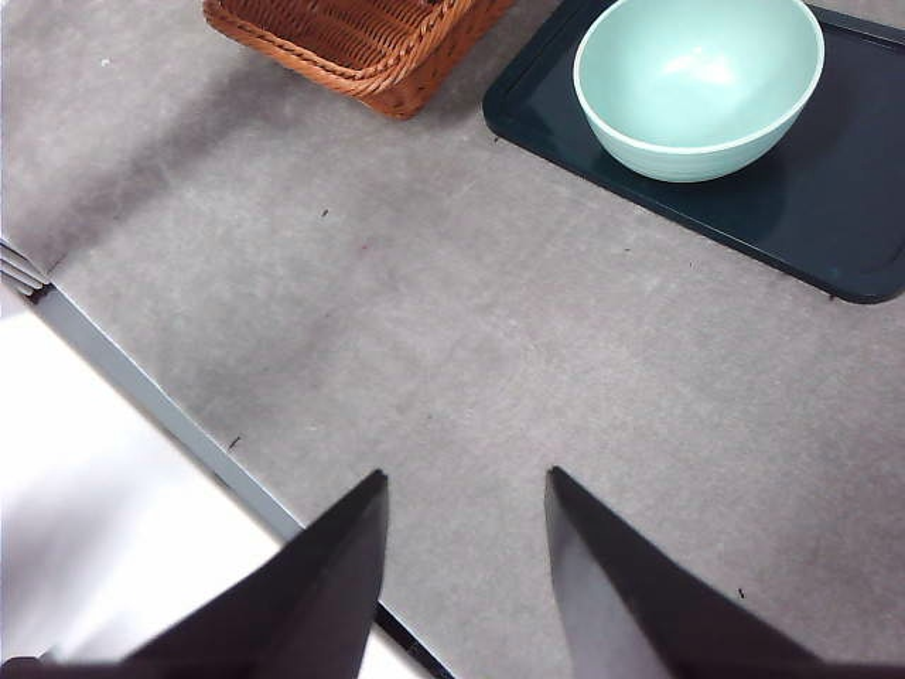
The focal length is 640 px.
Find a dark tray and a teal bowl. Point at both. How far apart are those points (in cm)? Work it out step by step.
Dark tray: pixel (815, 208), depth ≈ 33.6 cm
Teal bowl: pixel (689, 85), depth ≈ 38.0 cm
Gap across the image ≈ 9.6 cm
Depth gap = 38.0 − 33.6 = 4.4 cm
Total distance = √(gap across the image² + depth gap²) = √(9.6² + 4.4²) = 10.6 cm
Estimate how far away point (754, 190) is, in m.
0.349
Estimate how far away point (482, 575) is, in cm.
30.7
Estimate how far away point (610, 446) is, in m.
0.316
